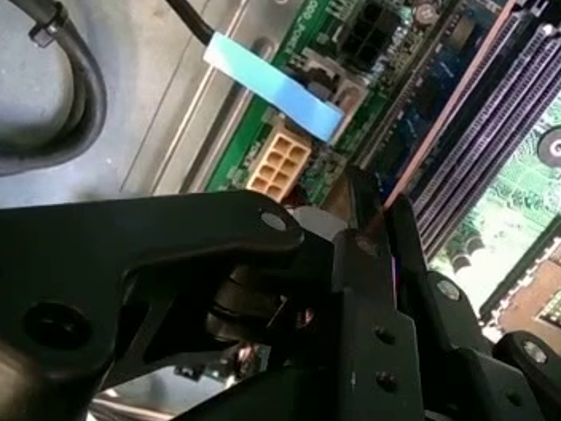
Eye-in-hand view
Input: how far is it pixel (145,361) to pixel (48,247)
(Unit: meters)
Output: 0.029 m.
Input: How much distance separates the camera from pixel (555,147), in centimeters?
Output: 17.1 cm.
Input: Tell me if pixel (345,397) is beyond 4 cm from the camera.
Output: Yes.
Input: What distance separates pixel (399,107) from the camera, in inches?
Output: 6.4 in.
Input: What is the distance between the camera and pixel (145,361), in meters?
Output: 0.102 m.
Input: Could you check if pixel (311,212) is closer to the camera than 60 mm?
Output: No.
